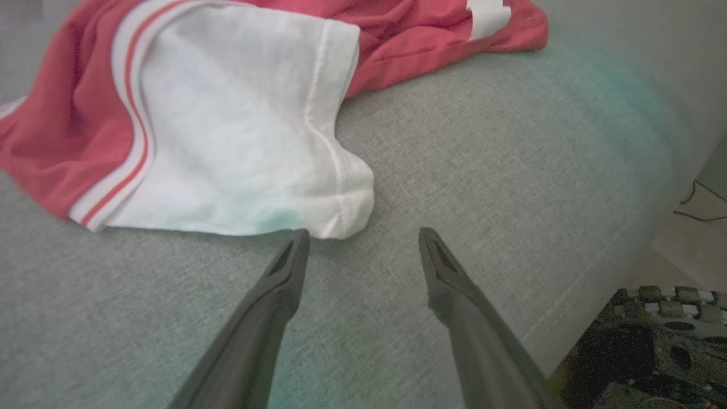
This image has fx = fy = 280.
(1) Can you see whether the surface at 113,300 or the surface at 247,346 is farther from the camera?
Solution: The surface at 113,300.
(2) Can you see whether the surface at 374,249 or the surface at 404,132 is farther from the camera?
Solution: The surface at 404,132.
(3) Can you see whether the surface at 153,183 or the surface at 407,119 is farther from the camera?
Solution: The surface at 407,119.
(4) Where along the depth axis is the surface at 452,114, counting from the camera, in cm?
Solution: ~16.0 cm.
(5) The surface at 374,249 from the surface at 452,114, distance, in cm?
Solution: ~9.6 cm.
